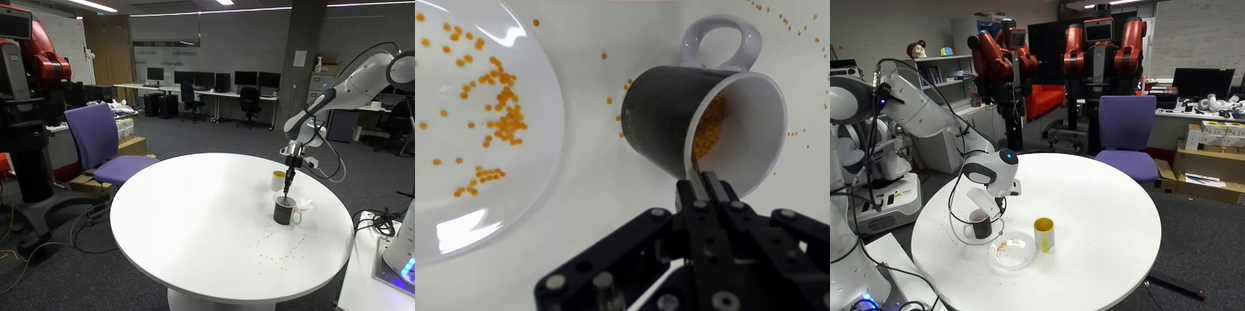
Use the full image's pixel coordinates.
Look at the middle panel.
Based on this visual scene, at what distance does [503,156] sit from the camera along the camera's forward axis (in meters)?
0.223

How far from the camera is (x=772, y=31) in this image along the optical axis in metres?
0.299

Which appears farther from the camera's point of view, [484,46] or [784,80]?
[784,80]

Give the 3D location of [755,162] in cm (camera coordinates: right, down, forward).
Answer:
(10.0, 0.5, 21.6)

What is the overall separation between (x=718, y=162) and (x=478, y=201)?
0.188 m

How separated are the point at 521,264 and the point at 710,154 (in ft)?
0.617

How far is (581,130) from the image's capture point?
0.805 feet

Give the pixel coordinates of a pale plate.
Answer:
(552, 107)

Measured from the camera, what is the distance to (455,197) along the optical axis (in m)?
0.218

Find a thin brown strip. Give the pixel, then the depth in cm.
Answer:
(694,161), 18.7 cm

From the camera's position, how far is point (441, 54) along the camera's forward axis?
0.189 metres

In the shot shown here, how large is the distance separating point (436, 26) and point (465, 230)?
0.135 metres

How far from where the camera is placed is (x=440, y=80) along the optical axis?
19.2 cm

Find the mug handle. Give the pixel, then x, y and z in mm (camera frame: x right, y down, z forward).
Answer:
(722, 22), at (73, -96, 209)

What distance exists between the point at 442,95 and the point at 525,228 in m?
0.119

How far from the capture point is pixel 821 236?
0.332ft

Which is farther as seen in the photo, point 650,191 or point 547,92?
point 650,191

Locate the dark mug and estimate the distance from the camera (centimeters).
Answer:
(664, 116), 19.4 centimeters

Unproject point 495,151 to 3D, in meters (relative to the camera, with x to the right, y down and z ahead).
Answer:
(-0.090, -0.003, 0.220)

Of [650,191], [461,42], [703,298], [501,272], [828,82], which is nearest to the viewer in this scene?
[703,298]

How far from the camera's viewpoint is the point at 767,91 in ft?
0.624
